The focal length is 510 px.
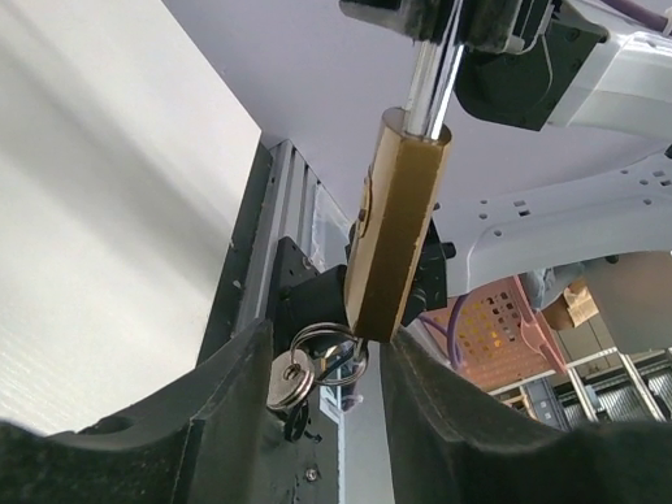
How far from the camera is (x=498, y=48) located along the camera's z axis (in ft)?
0.295

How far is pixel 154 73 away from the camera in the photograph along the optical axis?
45.0cm

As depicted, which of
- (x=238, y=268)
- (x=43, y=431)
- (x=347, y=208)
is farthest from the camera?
(x=347, y=208)

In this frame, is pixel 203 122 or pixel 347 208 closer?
pixel 203 122

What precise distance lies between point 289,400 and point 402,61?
1.438 feet

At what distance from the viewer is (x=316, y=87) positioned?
2.094 feet

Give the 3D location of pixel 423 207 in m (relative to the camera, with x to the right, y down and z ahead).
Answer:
(0.017, -0.009, 0.102)

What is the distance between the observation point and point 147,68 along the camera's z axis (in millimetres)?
444

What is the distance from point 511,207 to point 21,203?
324mm

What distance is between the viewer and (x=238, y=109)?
0.584 metres

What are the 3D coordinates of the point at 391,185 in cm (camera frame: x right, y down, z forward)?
(1.1, -1.3, 10.0)

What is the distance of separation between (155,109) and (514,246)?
0.309 meters

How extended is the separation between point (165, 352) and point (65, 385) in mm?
73

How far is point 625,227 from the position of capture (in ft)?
1.213

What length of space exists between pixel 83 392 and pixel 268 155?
458 millimetres

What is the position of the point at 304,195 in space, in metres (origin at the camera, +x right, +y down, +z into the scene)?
(-0.040, -0.071, 0.645)

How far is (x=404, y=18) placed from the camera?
0.298 ft

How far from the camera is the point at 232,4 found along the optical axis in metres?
0.576

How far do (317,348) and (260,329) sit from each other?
29.3 cm

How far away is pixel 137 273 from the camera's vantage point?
0.314m

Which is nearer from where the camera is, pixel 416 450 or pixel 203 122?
pixel 416 450

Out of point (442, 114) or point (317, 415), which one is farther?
point (317, 415)

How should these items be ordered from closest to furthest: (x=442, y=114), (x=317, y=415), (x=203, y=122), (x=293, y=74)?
(x=442, y=114) < (x=317, y=415) < (x=203, y=122) < (x=293, y=74)
